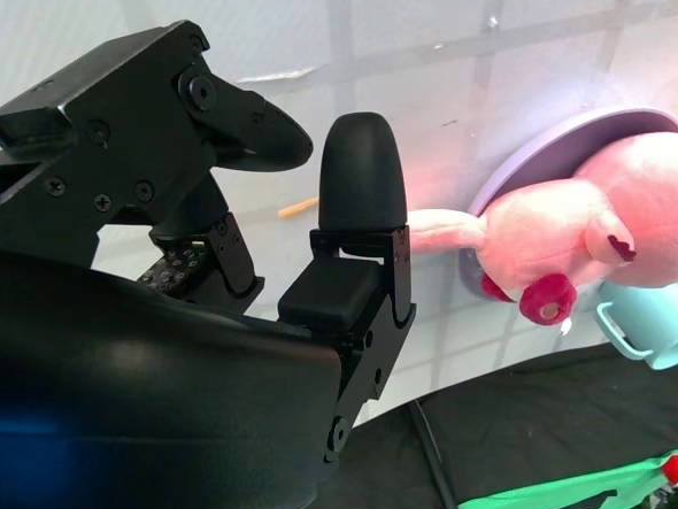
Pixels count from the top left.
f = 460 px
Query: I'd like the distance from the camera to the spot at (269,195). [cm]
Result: About 29.1 cm.
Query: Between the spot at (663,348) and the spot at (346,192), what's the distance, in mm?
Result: About 443 mm.
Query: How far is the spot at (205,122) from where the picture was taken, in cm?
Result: About 8.9 cm.
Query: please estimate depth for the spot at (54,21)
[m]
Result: About 0.192 m.
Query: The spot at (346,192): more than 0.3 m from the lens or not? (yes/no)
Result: No.
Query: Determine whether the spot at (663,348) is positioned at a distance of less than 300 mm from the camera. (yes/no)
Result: No.
